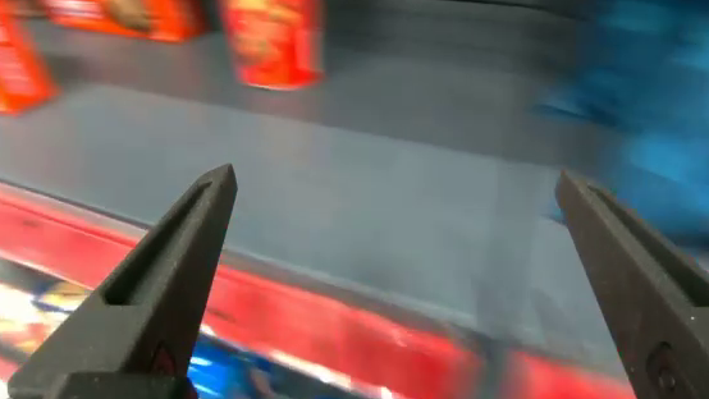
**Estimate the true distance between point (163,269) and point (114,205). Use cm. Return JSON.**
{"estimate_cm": 20.9}

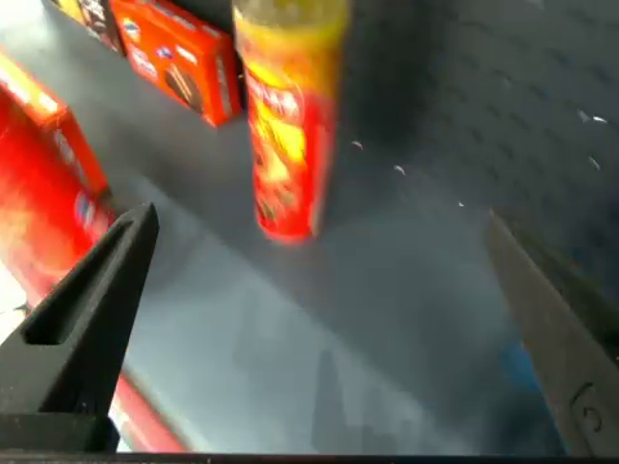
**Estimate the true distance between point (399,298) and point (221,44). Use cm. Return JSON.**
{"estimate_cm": 31.3}

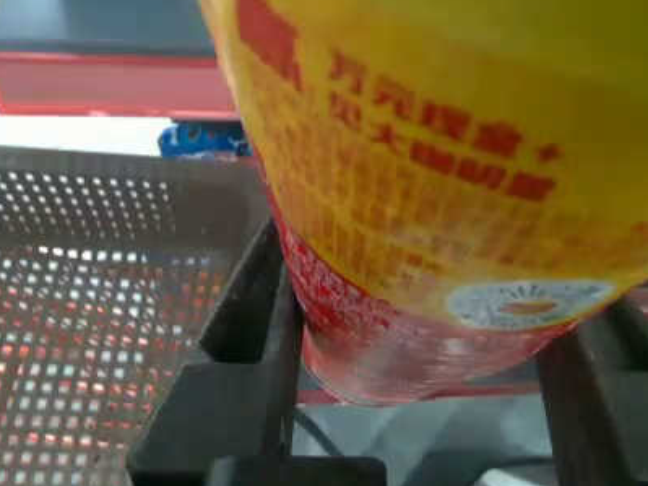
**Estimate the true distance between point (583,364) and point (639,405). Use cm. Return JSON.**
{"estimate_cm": 0.9}

